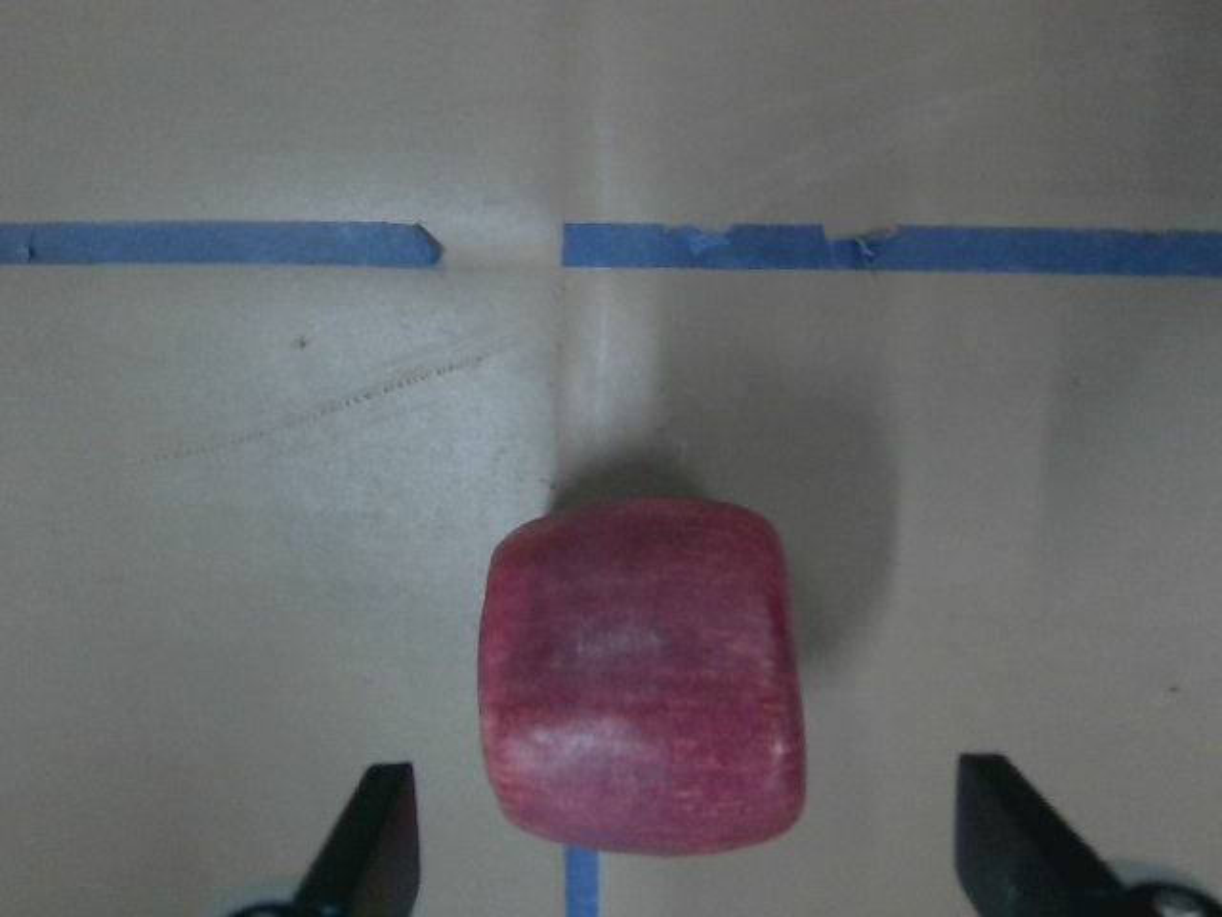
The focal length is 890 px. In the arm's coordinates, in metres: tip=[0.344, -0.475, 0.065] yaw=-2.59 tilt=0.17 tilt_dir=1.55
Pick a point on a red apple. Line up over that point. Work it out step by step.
Red apple: at (642, 705)
Spot straight below the gripper: (680, 769)
Offset right in the picture: about -0.008 m
Offset up in the picture: about 0.011 m
Picture right, in the arm's axes = (cos(yaw), sin(yaw)) = (cos(-2.59), sin(-2.59)) = (-0.852, -0.524)
Picture up, in the arm's axes = (-sin(yaw), cos(yaw)) = (0.524, -0.852)
Move = offset right * picture right + offset up * picture up = -0.008 * (-0.852, -0.524) + 0.011 * (0.524, -0.852) = (0.013, -0.005) m
Target = tip + move = (0.344, -0.475) + (0.013, -0.005) = (0.357, -0.480) m
Distance to move = sqrt(0.013^2 + (-0.005)^2) = 0.014 m
Lined up before the move (within 0.02 m)? 0.014 < 0.02, so yes
